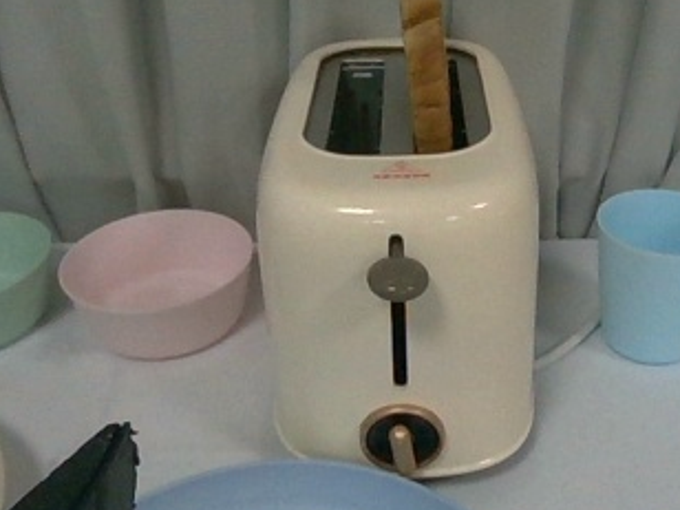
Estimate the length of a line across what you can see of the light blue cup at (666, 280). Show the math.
Real size ~ 10.1 cm
Endpoints: (666, 190), (666, 363)
Apparent size = 363 - 190 = 173 px
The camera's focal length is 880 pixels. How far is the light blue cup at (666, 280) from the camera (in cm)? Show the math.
Distance from the camera = focal length * real size / apparent size = 880 * 10.1 / 173 = 51.4 cm
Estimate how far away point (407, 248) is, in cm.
36.1
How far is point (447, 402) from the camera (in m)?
0.40
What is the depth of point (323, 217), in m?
0.36
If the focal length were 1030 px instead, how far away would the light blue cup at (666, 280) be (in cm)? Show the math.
Distance from the camera = focal length * real size / apparent size = 1030 * 10.1 / 173 = 60.1 cm
